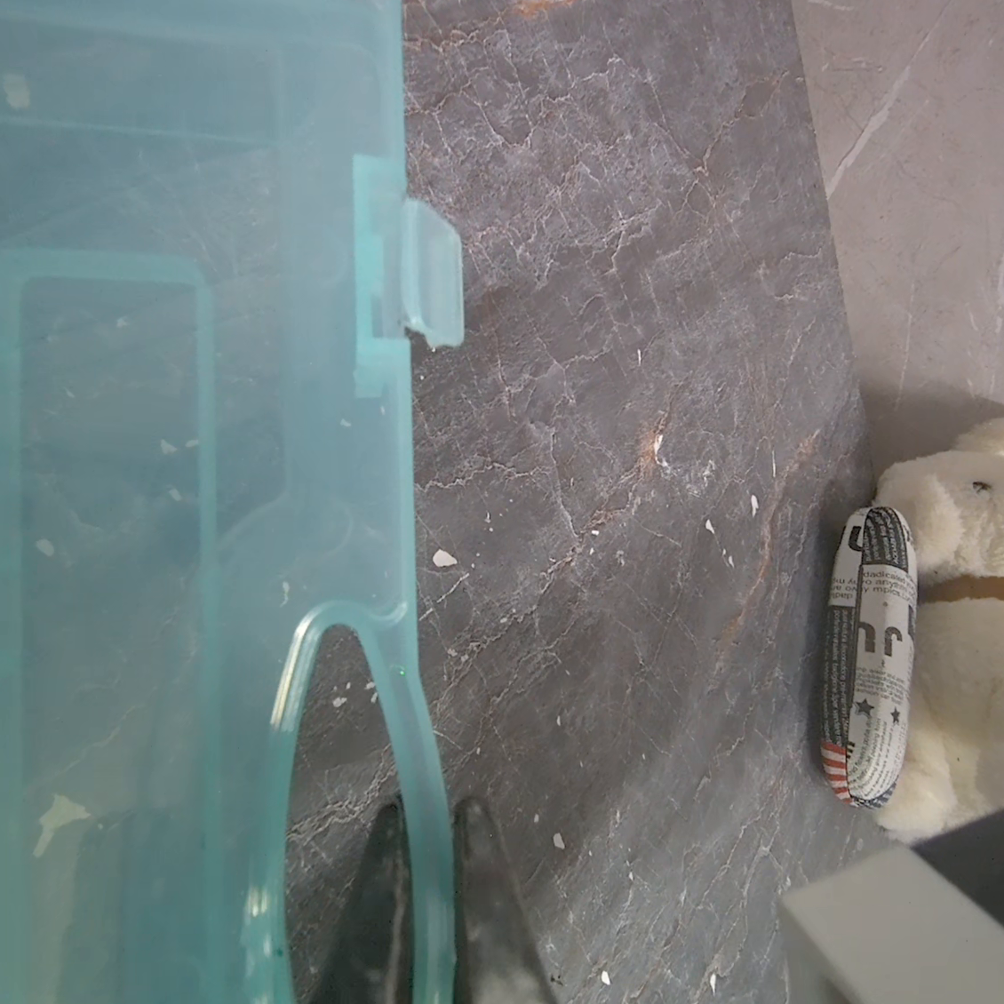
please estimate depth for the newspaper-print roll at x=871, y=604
32.9 cm.
